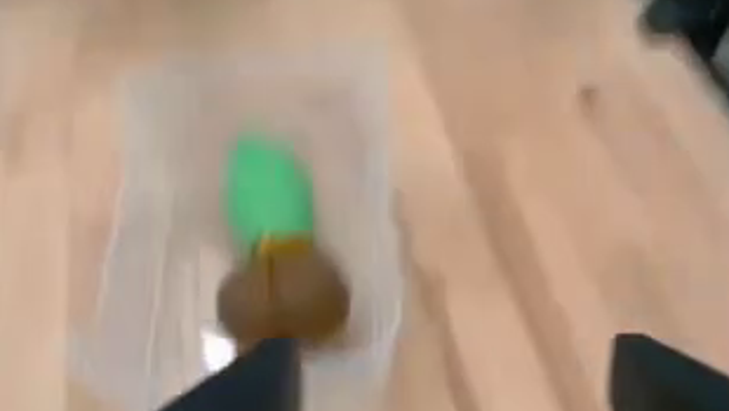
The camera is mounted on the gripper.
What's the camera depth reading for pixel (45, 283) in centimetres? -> 43 cm
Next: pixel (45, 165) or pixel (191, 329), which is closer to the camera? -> pixel (191, 329)
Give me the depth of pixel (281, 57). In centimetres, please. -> 55 cm
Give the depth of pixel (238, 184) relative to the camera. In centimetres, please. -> 41 cm
